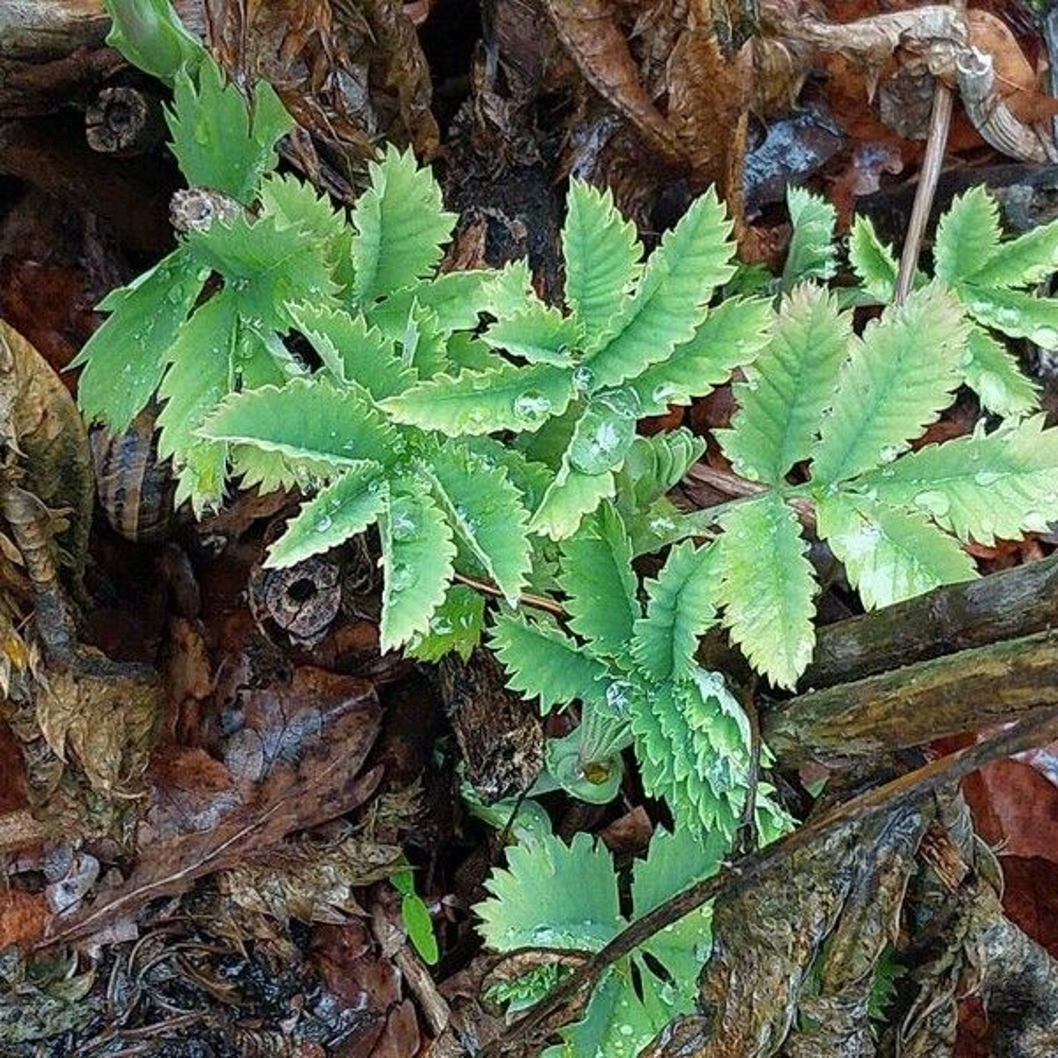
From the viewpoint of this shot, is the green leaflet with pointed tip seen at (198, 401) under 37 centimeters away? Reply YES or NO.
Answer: NO.
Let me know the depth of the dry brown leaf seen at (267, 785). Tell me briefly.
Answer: About 68.1 centimeters.
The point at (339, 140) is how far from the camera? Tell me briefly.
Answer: 62.3 centimeters from the camera.
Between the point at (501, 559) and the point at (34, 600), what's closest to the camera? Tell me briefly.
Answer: The point at (501, 559) is closest.
